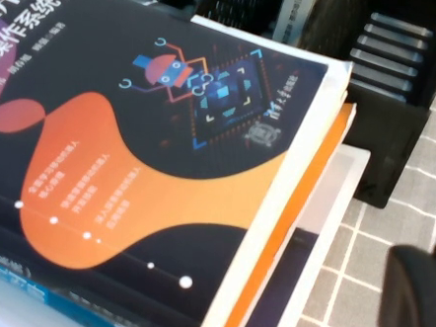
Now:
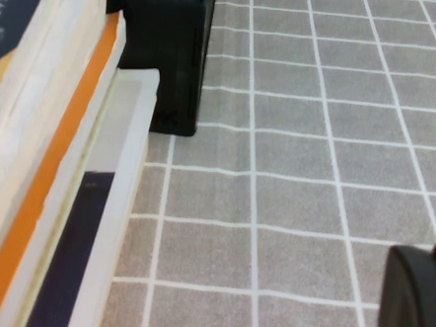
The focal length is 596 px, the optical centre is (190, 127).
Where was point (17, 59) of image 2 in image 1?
[287, 159]
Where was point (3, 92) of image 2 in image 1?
[275, 184]
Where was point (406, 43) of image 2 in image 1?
out of view
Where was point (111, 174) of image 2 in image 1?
[316, 235]
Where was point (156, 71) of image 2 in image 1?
[368, 152]
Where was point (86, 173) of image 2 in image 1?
[296, 228]
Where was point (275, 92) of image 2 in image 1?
out of view
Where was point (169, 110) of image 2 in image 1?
[369, 182]
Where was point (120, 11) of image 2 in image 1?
[354, 104]
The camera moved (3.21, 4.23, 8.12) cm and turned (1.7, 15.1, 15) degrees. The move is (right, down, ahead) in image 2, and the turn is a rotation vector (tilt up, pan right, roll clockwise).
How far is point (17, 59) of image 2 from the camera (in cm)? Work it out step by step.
Match in image 1: (287, 159)
Lens distortion: small
Corrected for the turn = (287, 159) rotated by (-1.7, -15.1, -15) degrees = (138, 171)
Parallax in x = 138 - 17 = 121 px
Pixels from centre = 138 - 190 = -52 px
Depth = (focal length × move right - pixels from centre × move ahead) / parallax = (596 × 3.21 - (-52) × 8.12) / 121 = (1913.16 - (-422.24)) / 121 = 2335.4 / 121 = 19.3 cm
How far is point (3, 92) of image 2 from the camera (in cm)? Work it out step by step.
Match in image 1: (275, 184)
Lens distortion: small
Corrected for the turn = (275, 184) rotated by (-1.7, -15.1, -15) degrees = (133, 198)
Parallax in x = 133 - 3 = 130 px
Pixels from centre = 133 - 190 = -57 px
Depth = (focal length × move right - pixels from centre × move ahead) / parallax = (596 × 3.21 - (-57) × 8.12) / 130 = (1913.16 - (-462.84)) / 130 = 2376 / 130 = 18.3 cm
